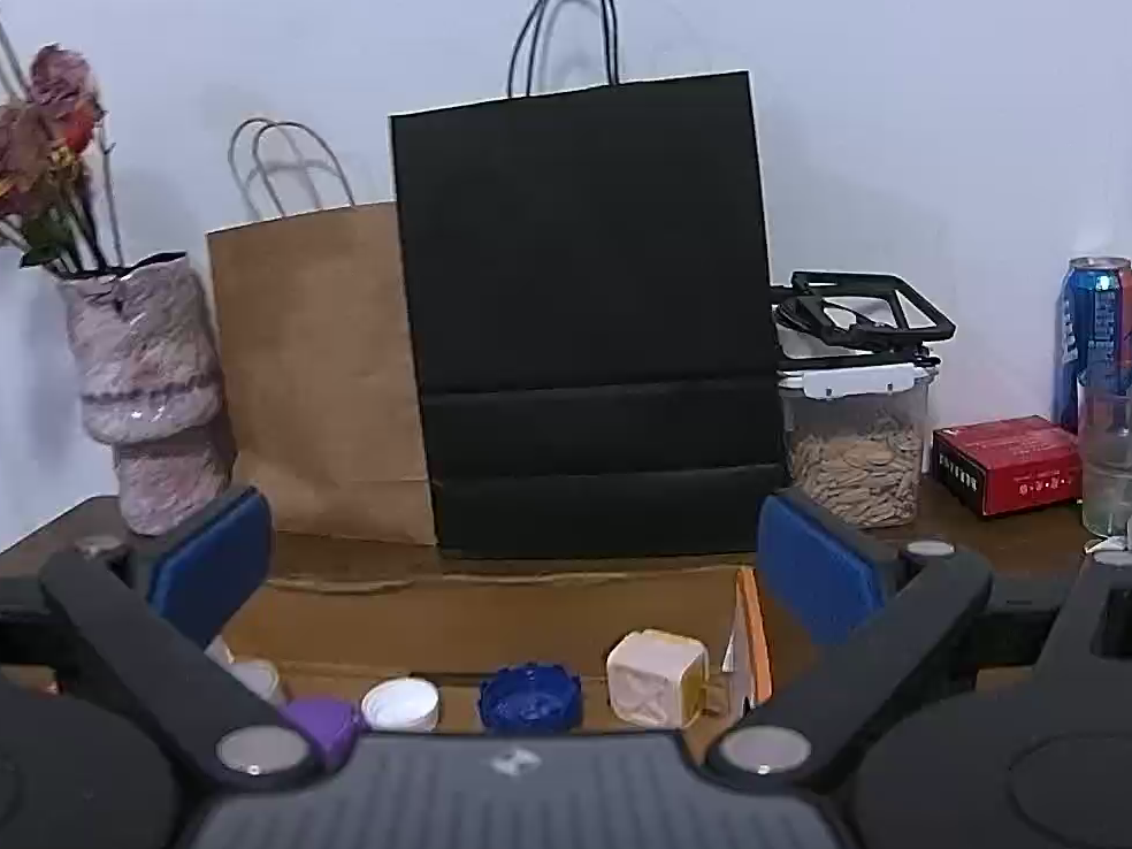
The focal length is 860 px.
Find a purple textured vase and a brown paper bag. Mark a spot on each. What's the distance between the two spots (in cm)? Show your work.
Purple textured vase: at (143, 341), depth ≈ 67.3 cm
Brown paper bag: at (308, 289), depth ≈ 67.9 cm
Gap across the image ≈ 15.3 cm
Depth gap = 67.9 − 67.3 = 0.6 cm
Total distance = √(gap across the image² + depth gap²) = √(15.3² + 0.6²) = 15.3 cm
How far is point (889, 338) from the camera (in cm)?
53.8
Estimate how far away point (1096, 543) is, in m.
0.462
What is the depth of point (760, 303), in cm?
54.2
